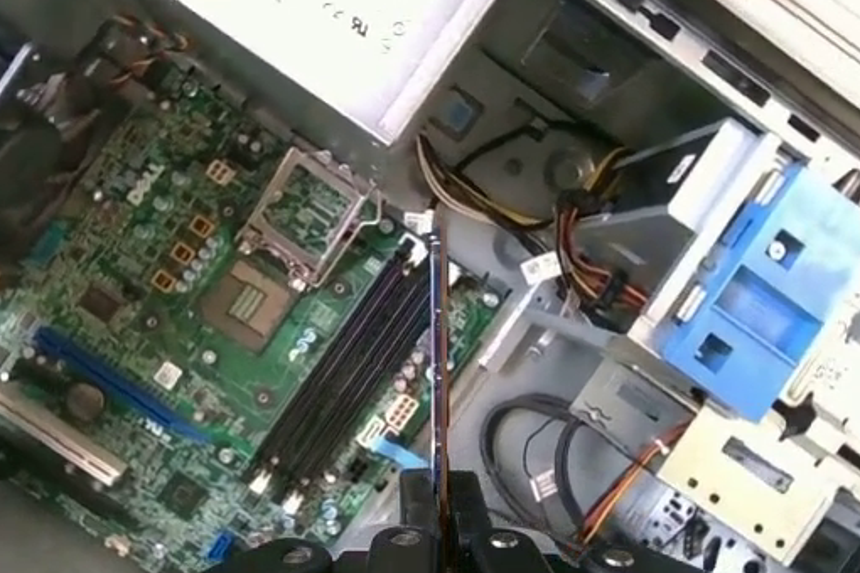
A grasp on the processor chip near x=248, y=304 requires a jaw opening of about 1.6in.
From the viewpoint of this photo, the processor chip near x=248, y=304 is 14.6in away.
